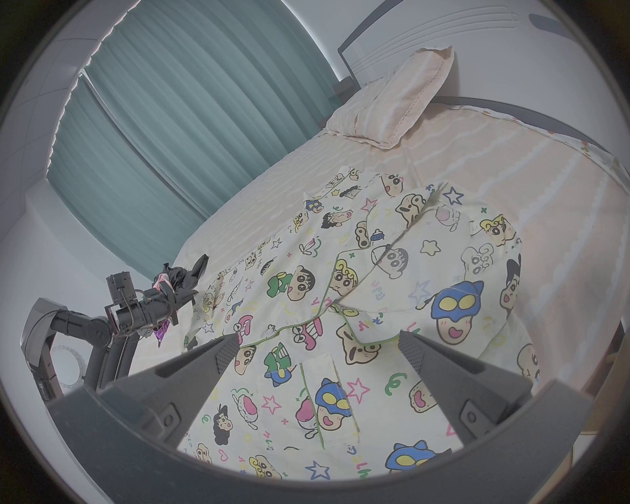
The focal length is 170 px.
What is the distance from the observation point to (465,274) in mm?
127

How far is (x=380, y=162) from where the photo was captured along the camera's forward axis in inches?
13.96

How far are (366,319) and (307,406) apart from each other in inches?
4.45

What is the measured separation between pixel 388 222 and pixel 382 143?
0.330m

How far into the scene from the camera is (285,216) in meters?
0.430

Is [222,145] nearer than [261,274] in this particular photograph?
No

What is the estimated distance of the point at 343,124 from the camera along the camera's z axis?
0.618 metres

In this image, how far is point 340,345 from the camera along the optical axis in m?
0.162

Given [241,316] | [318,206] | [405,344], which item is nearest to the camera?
[405,344]

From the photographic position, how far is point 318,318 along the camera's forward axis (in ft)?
0.655

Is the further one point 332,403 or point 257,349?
point 257,349

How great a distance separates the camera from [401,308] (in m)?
0.152

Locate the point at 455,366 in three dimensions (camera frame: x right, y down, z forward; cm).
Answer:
(5.4, 4.4, 4.6)

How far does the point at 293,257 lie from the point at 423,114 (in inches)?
24.25

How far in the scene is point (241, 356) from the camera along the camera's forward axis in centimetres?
21.9

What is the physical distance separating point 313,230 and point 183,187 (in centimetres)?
170.0

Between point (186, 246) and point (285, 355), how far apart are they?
1.450 m

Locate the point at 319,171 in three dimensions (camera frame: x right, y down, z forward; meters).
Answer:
(0.014, -0.256, 0.513)

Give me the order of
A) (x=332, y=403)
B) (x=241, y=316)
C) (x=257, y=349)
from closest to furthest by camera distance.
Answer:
(x=332, y=403) → (x=257, y=349) → (x=241, y=316)

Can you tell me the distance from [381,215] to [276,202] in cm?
41.0

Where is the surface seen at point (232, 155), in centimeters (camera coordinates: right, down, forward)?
(-71.3, -83.5, 126.5)

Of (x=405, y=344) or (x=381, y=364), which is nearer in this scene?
(x=405, y=344)

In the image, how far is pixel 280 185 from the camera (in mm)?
657
